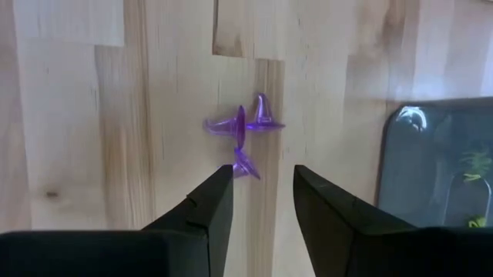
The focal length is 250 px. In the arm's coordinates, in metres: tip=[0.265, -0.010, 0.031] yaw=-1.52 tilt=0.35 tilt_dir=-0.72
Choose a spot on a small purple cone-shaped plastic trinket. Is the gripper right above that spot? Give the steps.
Small purple cone-shaped plastic trinket: pixel (264, 124)
Going straight down, the gripper lands at: (245, 160)
Offset right in the picture ~ 0.011 m
Offset up in the picture ~ 0.021 m
Picture right, in the arm's axes = (cos(yaw), sin(yaw)) = (cos(-1.52), sin(-1.52)) = (0.051, -0.999)
Picture up, in the arm's axes = (-sin(yaw), cos(yaw)) = (0.999, 0.051)
Move = offset right * picture right + offset up * picture up = 0.011 * (0.051, -0.999) + 0.021 * (0.999, 0.051) = (0.022, -0.010) m
New position = tip + move = (0.265, -0.010) + (0.022, -0.010) = (0.287, -0.020) m
Distance to move = sqrt(0.022**2 + (-0.010)**2) = 0.024 m
Lined up (within 0.02 m)? 0.024 >= 0.02, so no
